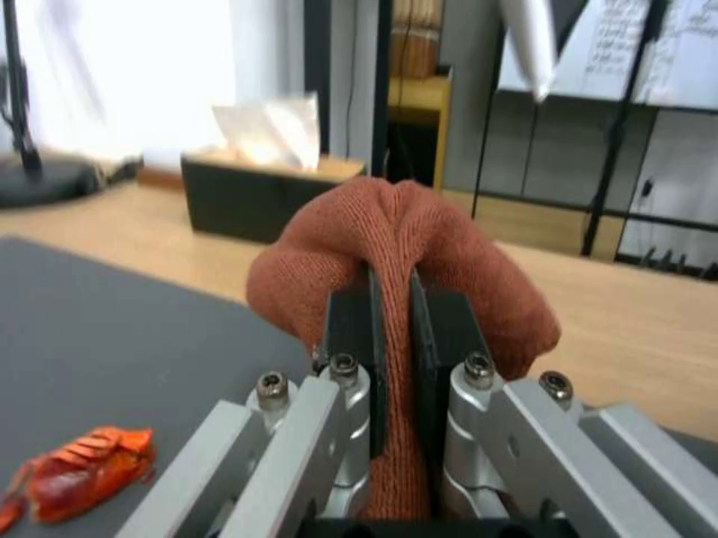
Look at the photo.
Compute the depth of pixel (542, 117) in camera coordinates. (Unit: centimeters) 229.7 centimetres.
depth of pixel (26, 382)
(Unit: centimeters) 27.1 centimetres.
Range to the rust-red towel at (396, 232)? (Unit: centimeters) 13.7 centimetres.
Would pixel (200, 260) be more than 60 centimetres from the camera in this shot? No.
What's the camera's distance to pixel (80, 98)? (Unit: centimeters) 74.7 centimetres.
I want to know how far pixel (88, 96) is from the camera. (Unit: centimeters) 73.9 centimetres.
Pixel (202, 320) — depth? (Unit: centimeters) 33.9 centimetres.
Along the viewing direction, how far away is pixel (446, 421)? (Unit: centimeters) 9.5 centimetres.
